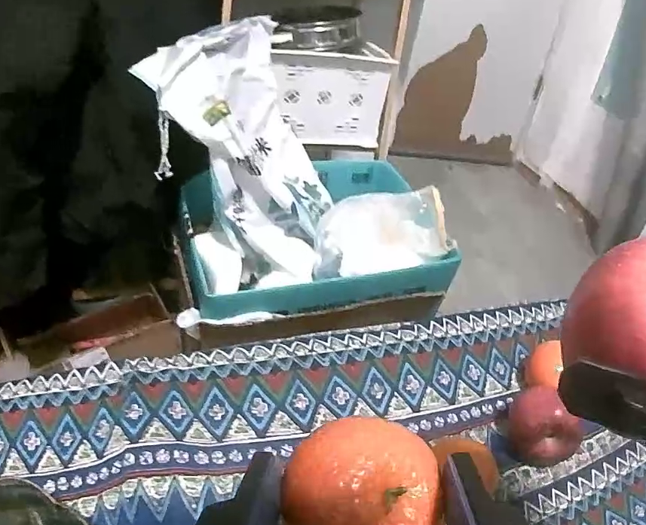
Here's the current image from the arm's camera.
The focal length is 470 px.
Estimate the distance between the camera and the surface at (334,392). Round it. 39 centimetres or so.
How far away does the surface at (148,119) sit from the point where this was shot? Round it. Roughly 51 centimetres from the viewpoint.
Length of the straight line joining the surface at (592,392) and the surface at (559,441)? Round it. Somewhere around 28 centimetres.
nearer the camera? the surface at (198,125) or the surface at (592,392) That would be the surface at (592,392).
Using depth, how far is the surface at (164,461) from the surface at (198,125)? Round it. ~34 centimetres
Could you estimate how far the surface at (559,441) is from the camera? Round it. I'd say 34 centimetres.
